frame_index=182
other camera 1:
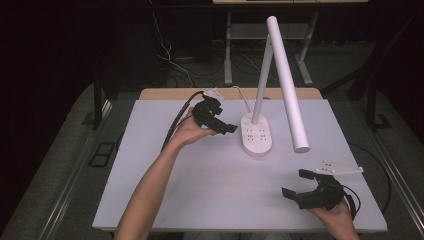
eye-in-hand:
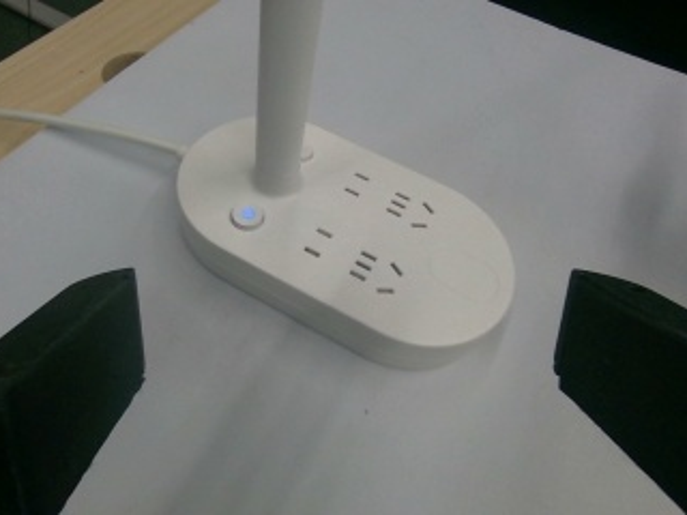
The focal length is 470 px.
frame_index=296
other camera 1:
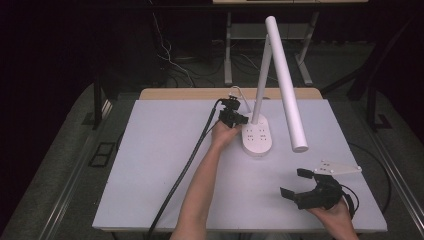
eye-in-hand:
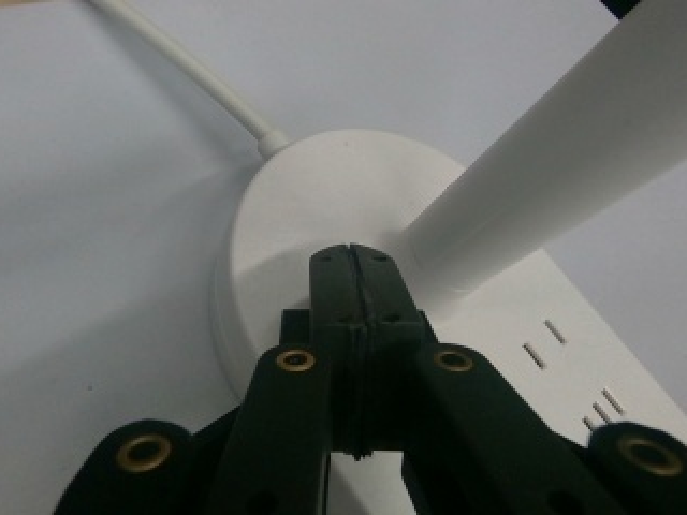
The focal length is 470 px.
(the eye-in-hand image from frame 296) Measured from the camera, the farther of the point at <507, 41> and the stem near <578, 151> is the point at <507, 41>.
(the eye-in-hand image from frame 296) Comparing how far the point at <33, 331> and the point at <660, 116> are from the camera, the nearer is the point at <660, 116>.
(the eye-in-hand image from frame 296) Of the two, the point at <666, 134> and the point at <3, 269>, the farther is the point at <3, 269>.
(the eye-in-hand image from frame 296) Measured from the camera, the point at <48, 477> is ninety-eight millimetres away.
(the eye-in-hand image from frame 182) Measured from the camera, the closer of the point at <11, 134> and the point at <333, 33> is the point at <11, 134>.
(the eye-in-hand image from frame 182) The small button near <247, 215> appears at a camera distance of two hundred twenty-two millimetres.
